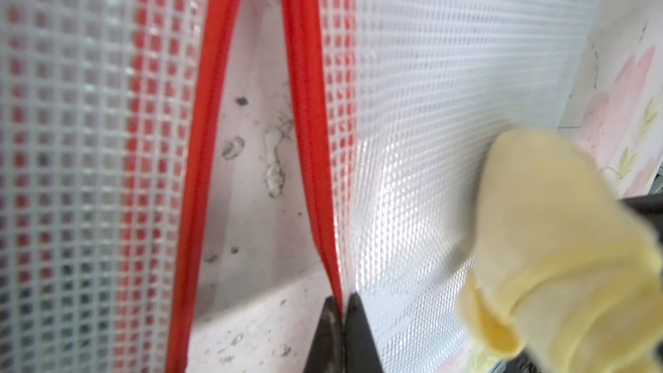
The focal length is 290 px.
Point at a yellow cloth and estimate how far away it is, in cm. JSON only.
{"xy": [567, 293], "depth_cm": 9.5}
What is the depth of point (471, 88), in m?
0.106
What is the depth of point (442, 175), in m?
0.117
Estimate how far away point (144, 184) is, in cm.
6.2
